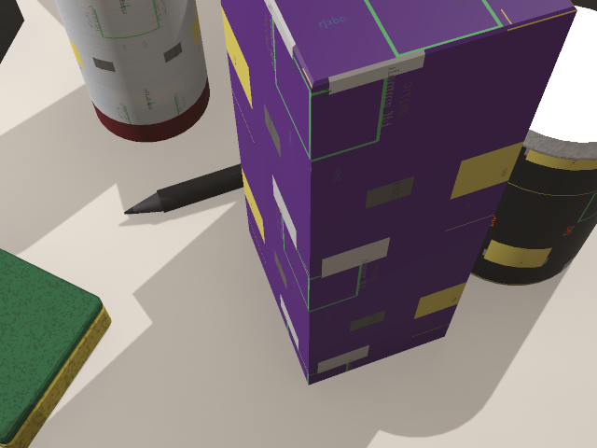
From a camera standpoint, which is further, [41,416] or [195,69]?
[195,69]

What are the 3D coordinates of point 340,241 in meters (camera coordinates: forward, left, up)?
(0.236, -0.012, -0.005)

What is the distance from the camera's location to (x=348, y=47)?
0.174m

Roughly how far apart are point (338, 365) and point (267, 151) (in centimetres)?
11.8

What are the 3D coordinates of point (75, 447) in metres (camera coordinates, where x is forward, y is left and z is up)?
(0.329, 0.094, -0.094)

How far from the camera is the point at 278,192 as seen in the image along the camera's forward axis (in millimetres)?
257

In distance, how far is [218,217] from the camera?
0.385 metres

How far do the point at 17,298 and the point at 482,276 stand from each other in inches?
8.15

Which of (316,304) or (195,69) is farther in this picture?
(195,69)

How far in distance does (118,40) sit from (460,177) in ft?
0.599

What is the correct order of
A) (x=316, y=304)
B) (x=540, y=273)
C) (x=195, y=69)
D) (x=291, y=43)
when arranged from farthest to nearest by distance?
(x=195, y=69)
(x=540, y=273)
(x=316, y=304)
(x=291, y=43)

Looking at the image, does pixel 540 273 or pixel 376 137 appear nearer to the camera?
pixel 376 137

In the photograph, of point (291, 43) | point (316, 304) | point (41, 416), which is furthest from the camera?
point (41, 416)

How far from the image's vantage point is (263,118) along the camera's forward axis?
24.1 centimetres

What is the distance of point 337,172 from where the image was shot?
7.96 inches

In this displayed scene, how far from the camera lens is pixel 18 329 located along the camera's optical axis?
33.0 cm

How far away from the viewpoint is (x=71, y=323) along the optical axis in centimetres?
33.1

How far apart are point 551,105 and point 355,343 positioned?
119 mm

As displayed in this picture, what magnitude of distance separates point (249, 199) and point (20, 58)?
7.31 inches

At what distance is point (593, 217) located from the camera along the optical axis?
0.320 meters

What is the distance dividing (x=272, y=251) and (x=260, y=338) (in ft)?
0.178

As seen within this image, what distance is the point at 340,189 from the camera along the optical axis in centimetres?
21.0

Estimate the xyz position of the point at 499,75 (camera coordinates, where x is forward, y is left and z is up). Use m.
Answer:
(0.191, -0.049, 0.036)
